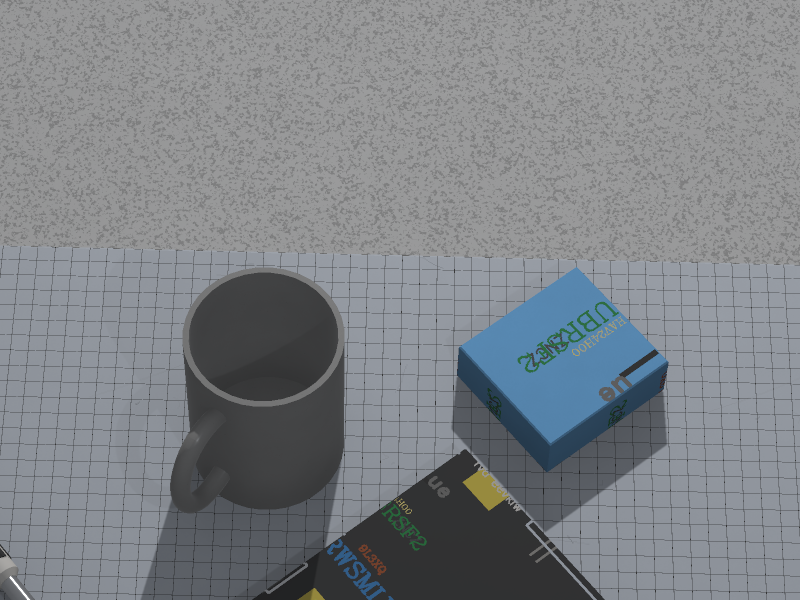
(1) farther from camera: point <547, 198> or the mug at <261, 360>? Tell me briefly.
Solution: That would be point <547, 198>.
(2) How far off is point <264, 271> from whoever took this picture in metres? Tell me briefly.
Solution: 1.43 m from the camera.
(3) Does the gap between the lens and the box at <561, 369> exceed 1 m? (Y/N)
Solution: Y
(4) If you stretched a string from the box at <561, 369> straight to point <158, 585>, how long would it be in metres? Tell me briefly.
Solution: Around 0.23 m.
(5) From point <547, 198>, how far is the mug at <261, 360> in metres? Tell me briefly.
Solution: Around 1.14 m, point to point.
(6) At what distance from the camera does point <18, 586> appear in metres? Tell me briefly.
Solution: The depth is 1.44 m.
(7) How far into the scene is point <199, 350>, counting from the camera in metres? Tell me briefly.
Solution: Roughly 1.45 m.
